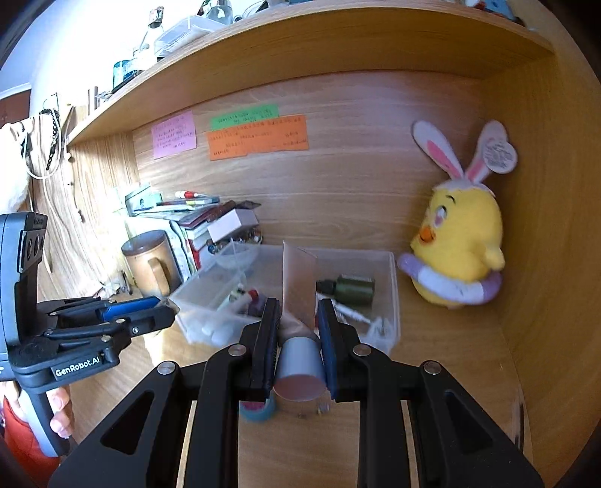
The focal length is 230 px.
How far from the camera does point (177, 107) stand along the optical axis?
362mm

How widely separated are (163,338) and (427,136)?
0.50m

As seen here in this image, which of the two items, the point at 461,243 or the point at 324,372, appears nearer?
the point at 324,372

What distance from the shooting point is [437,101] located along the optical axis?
0.871 feet

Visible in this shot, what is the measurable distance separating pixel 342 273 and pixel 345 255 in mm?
29

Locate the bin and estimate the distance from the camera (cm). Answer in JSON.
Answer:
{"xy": [393, 300], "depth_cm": 21.9}

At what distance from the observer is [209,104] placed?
376mm

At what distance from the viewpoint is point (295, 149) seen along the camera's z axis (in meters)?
0.38

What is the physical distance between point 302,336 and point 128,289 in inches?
18.77

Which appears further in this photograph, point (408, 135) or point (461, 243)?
point (408, 135)

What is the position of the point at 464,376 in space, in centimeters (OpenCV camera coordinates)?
(18.9, 14.3, 18.1)

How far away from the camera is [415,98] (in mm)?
277

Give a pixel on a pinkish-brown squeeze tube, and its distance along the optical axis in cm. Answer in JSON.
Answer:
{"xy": [299, 285], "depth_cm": 13.8}

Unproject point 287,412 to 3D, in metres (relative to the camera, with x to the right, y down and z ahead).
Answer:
(-0.009, 0.161, 0.189)

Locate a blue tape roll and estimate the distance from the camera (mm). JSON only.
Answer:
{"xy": [259, 413], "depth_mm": 172}

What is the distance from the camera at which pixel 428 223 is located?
0.28 m

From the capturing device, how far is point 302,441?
0.16m

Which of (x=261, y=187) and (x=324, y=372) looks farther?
(x=261, y=187)

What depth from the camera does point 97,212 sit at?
1.292 feet

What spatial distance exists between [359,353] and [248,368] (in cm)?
3.8
